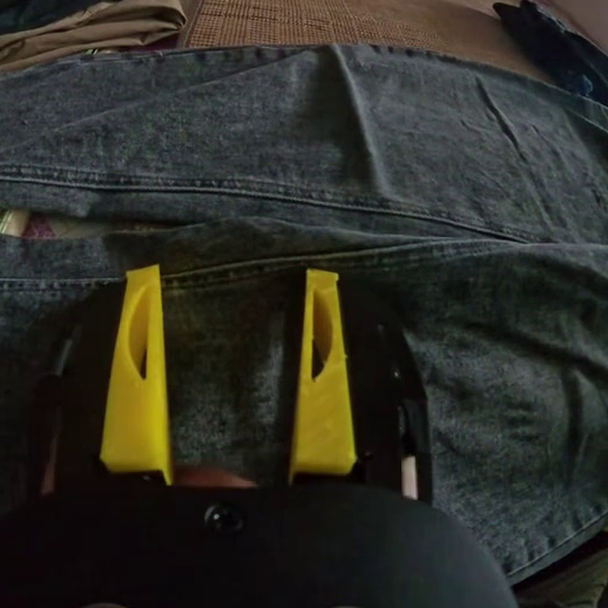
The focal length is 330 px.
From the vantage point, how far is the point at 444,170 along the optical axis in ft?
0.98

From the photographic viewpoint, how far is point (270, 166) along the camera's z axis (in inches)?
10.11

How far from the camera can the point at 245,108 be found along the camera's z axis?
0.883ft

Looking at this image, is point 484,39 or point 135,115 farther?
point 484,39

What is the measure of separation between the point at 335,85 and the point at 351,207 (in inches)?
5.96

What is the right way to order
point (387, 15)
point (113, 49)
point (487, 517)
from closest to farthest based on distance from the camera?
point (487, 517) < point (113, 49) < point (387, 15)

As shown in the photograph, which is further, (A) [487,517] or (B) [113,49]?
(B) [113,49]

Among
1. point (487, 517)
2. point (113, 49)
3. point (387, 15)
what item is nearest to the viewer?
point (487, 517)

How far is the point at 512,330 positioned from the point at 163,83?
0.39m

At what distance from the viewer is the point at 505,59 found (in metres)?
0.46

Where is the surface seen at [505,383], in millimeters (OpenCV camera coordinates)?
(155, 62, 229)

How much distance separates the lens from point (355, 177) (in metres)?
0.27

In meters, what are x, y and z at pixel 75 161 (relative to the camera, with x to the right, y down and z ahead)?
(-0.185, -0.116, 0.211)

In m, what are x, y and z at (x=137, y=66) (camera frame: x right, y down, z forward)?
(-0.171, -0.257, 0.267)

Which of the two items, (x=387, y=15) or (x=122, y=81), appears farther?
(x=387, y=15)

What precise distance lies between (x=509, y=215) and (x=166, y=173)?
0.33 m

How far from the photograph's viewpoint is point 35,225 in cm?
20.5

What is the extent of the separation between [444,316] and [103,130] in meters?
0.32

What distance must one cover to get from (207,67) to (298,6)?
26.2cm

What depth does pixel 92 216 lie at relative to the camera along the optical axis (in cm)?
21.5

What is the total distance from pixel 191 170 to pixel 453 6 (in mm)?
793

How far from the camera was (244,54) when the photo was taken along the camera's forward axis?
0.29 m

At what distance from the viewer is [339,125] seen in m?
0.28
